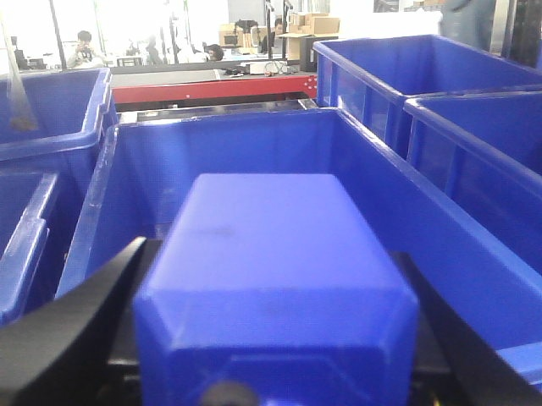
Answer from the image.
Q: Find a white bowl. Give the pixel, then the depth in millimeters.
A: I'd need a view that shows the white bowl, and this one doesn't.
